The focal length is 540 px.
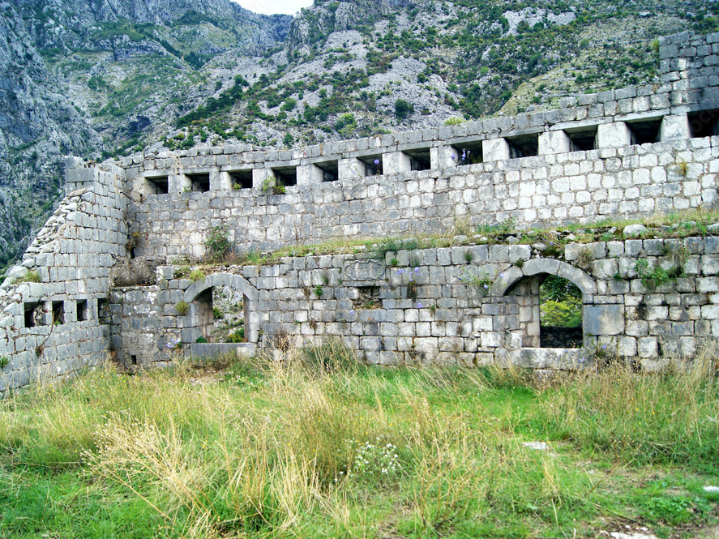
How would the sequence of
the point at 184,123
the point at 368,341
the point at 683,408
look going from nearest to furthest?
the point at 683,408, the point at 368,341, the point at 184,123

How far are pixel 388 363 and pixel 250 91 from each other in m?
35.1

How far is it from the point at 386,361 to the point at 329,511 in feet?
20.7

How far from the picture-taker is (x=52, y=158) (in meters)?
39.3

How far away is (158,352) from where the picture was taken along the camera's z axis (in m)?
12.6

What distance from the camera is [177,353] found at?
12.4 meters

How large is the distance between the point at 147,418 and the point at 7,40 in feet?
161

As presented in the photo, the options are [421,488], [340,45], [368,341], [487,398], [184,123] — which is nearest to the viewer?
[421,488]

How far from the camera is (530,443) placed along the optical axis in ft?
20.0

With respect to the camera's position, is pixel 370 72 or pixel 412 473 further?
pixel 370 72

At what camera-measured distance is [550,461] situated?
5188 mm

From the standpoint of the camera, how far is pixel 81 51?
183ft

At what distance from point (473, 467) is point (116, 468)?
354cm

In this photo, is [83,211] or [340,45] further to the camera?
[340,45]

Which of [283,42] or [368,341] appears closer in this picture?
[368,341]

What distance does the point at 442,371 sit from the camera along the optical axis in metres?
9.87

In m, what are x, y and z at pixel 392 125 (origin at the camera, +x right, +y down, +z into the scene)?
(2.20, -9.60, 36.16)

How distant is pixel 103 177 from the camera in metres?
13.5

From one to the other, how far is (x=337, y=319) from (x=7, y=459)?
6390 mm

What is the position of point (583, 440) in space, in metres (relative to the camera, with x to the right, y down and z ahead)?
(2.52, 1.93, 6.17)

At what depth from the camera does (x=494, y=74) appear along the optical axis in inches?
1493

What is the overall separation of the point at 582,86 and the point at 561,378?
2485 cm

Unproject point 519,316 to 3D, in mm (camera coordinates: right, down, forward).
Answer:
(2953, 871, 10111)
